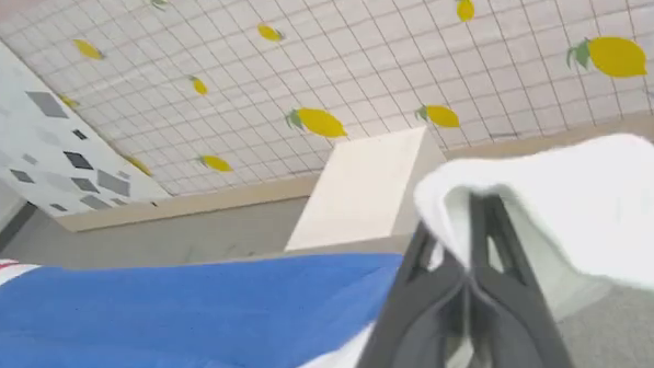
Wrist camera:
### From this vantage point, how far off is the point at column 307, row 102, in cm? Roughly is fine. Number only.
110

### Estimate how far the point at column 307, row 102 lies from the point at column 175, row 68 in the physical scene. I need it in cm. Roughly is fine. Number only.
28

### depth from camera for the point at column 377, row 115
I need it in cm. Roughly is fine. Number only.
107

### How far back from the lens is the point at column 431, row 107, in cm? Roughly is fine. Number only.
100

### I need to know: is the point at column 247, row 161 nearer the camera than the point at column 460, row 76 is? Reply YES or NO.
NO

